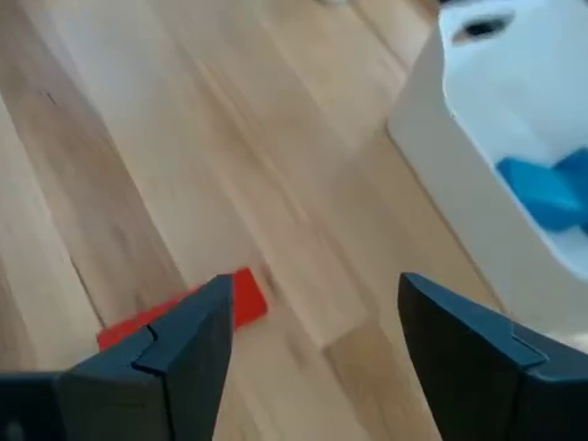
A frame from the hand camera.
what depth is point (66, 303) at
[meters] 0.185 meters
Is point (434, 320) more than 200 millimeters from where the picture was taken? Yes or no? No
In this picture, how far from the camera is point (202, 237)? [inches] 8.6 inches
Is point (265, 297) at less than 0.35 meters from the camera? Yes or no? Yes
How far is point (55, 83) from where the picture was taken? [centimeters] 23.3 centimeters
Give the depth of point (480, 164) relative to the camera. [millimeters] 231 millimeters
